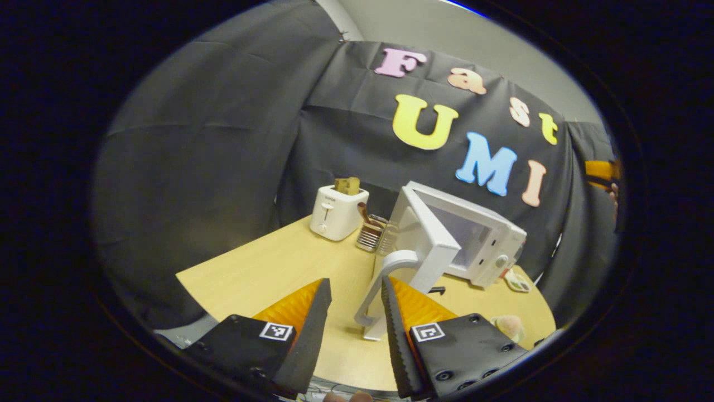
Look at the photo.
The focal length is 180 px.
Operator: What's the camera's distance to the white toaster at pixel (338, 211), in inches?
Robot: That's 21.9 in.
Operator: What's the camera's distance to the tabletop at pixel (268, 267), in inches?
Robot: That's 14.6 in.
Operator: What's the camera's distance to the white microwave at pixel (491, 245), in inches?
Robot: That's 17.5 in.
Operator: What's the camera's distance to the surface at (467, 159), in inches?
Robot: That's 32.8 in.
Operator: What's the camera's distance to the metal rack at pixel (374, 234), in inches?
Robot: That's 22.7 in.
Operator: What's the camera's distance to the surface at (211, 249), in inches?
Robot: That's 23.3 in.
